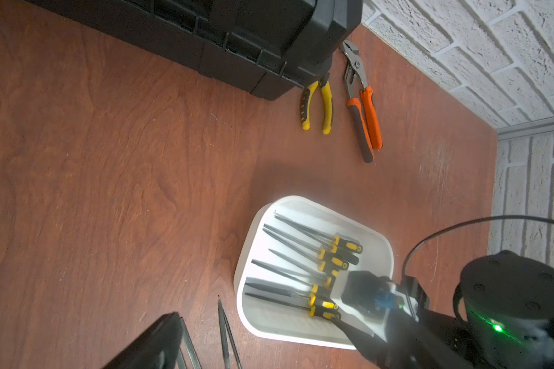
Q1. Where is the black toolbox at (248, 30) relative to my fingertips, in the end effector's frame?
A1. left by 3.3 cm, up by 12.0 cm, forward by 17.8 cm

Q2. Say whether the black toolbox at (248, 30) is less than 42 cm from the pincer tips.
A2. yes

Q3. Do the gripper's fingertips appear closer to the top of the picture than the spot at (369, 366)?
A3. yes

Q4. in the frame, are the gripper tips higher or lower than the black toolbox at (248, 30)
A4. lower

